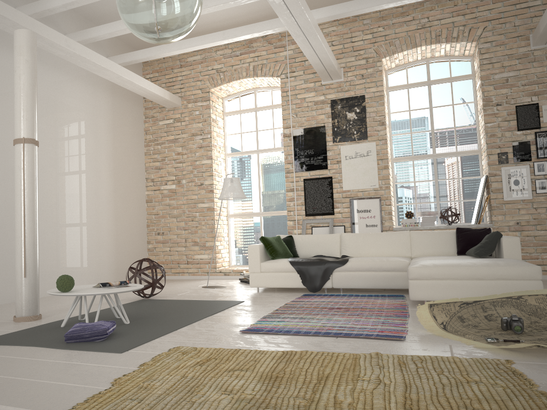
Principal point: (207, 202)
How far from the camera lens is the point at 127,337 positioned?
3828 millimetres

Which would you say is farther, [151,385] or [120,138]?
[120,138]

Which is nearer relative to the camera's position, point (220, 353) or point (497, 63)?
point (220, 353)

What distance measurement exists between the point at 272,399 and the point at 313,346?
3.82 ft

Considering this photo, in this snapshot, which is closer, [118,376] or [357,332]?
[118,376]

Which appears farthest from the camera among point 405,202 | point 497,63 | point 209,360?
point 405,202

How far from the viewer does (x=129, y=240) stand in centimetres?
927

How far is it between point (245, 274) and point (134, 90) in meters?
3.81

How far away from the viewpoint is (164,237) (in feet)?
31.8

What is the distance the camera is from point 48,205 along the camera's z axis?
736cm

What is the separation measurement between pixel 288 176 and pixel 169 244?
2.77 metres

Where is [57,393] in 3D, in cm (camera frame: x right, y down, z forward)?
(-79, 100, 250)

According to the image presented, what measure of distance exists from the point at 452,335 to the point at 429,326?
0.20 metres

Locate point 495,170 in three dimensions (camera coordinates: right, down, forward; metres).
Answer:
(4.44, -0.49, 7.34)

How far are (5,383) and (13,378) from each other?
107mm

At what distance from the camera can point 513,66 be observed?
24.0 ft

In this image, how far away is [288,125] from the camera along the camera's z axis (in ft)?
28.7

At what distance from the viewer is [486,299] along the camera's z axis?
389cm

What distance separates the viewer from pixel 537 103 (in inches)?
281

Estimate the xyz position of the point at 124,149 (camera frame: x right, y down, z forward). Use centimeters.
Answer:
(-163, -104, 935)

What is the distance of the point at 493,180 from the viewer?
24.1 ft

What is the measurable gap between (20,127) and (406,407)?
175 inches

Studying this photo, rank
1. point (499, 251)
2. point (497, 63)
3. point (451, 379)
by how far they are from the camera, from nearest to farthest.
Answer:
1. point (451, 379)
2. point (499, 251)
3. point (497, 63)
